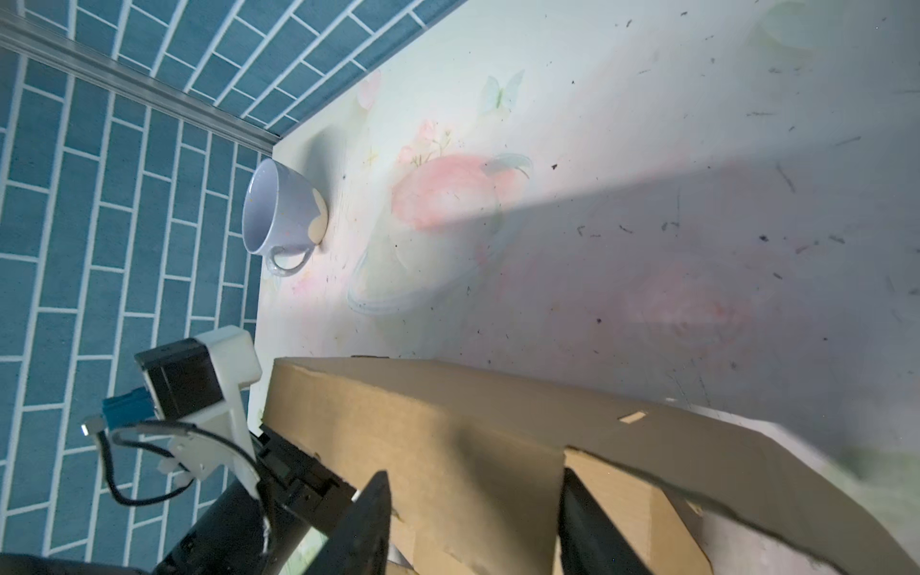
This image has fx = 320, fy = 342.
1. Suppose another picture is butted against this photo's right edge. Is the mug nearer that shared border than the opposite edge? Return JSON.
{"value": "no"}
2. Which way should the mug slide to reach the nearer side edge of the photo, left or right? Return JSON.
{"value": "left"}
